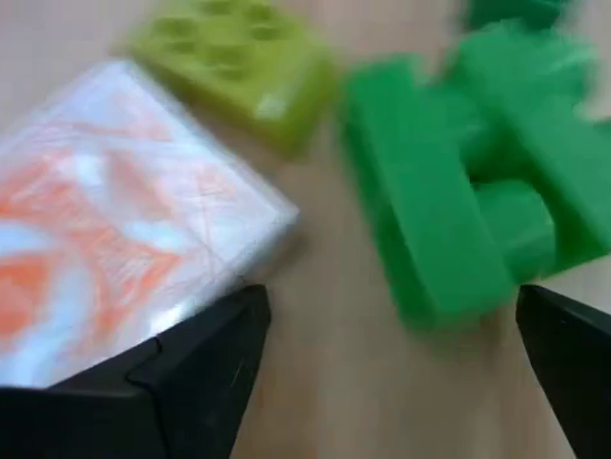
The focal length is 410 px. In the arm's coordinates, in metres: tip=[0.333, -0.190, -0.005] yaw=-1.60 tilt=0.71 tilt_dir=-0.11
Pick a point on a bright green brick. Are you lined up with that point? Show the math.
Bright green brick: at (498, 217)
Where the gripper would land if it went straight down: (398, 305)
Gap right in the image: about 0.019 m
Gap up in the image: about 0.014 m
Image right, in the arm's axes = (cos(yaw), sin(yaw)) = (cos(-1.60), sin(-1.60)) = (-0.029, -1.000)
Image up, in the arm's axes = (-sin(yaw), cos(yaw)) = (1.000, -0.029)
Move = gap right * image right + gap up * image up = 0.019 * (-0.029, -1.000) + 0.014 * (1.000, -0.029) = (0.013, -0.019) m
Target = tip + move = (0.333, -0.190) + (0.013, -0.019) = (0.346, -0.209) m
Length of the move = sqrt(0.013^2 + (-0.019)^2) = 0.023 m
Lined up (within 0.02 m)? 0.023 >= 0.02, so no
